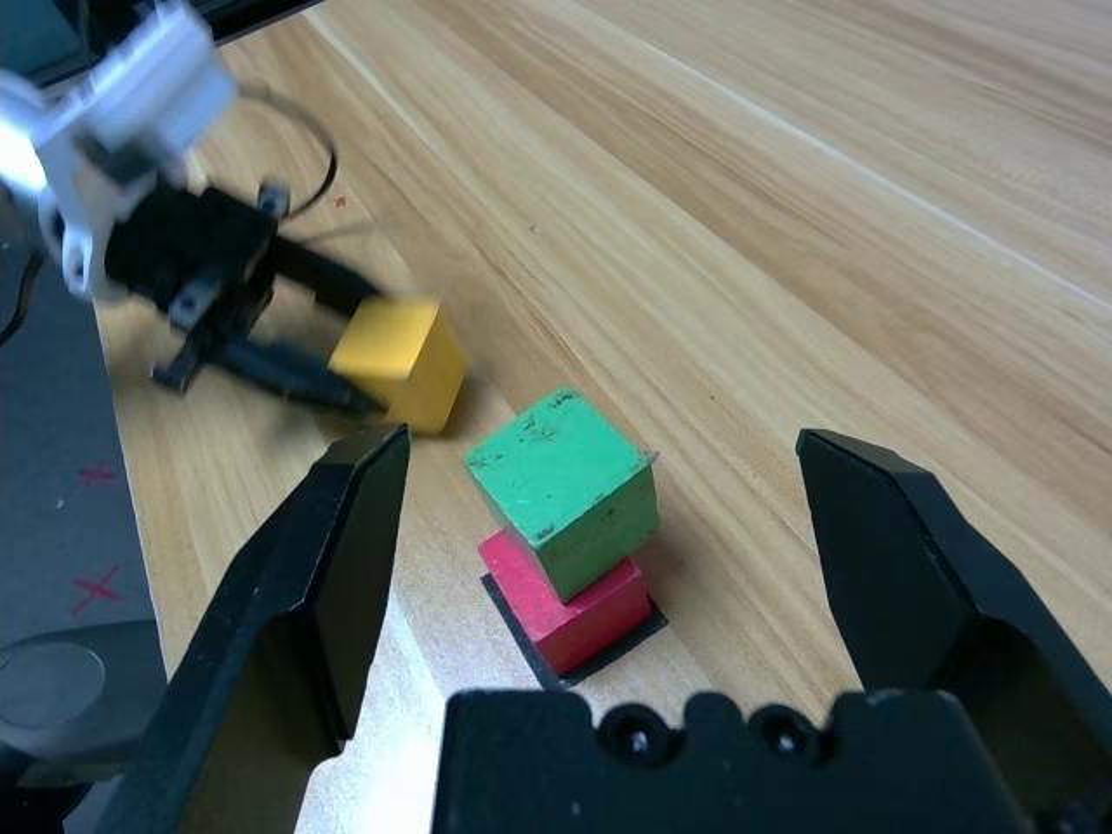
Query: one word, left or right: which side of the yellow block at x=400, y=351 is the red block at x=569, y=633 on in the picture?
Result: right
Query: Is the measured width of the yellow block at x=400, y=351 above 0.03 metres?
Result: yes
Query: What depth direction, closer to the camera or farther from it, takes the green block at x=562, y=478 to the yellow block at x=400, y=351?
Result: farther
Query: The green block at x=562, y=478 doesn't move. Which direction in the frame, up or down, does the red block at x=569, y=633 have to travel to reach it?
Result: up
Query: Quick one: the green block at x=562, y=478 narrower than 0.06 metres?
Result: yes
